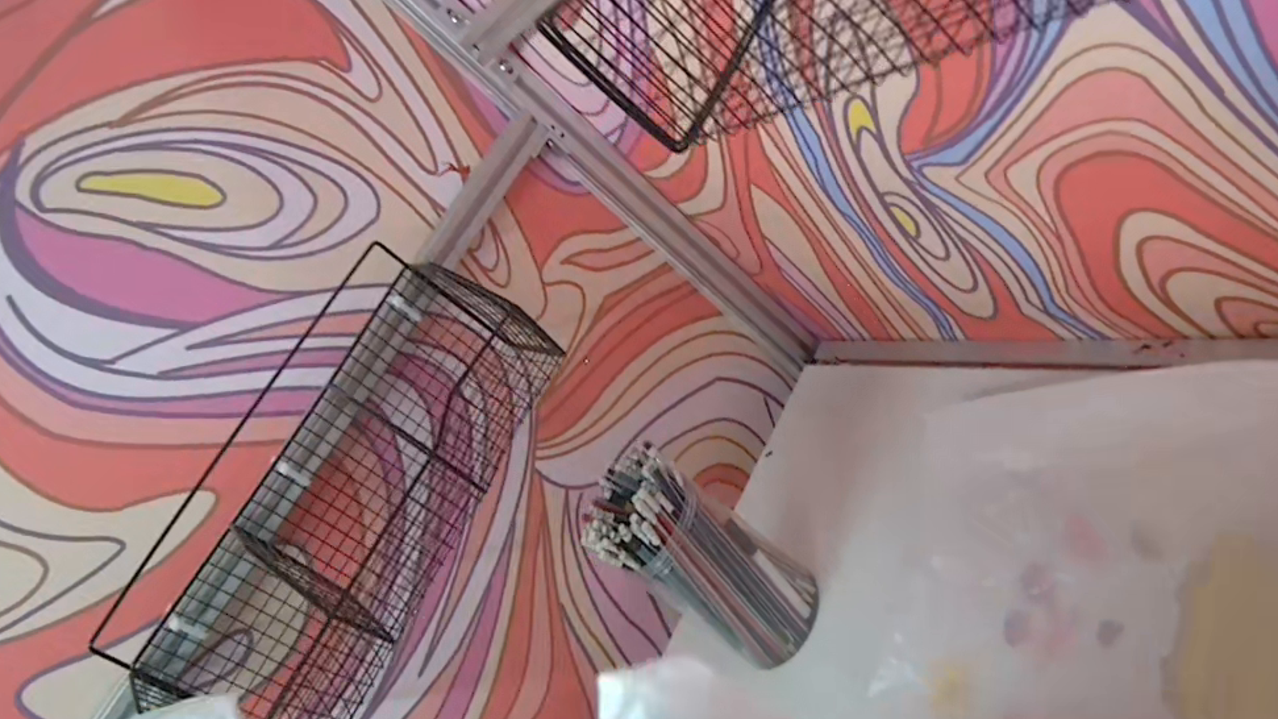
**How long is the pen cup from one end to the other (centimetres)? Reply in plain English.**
I'd put the pen cup at 20.0 cm.

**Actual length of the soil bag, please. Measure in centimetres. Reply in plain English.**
The camera can't see the soil bag from here.

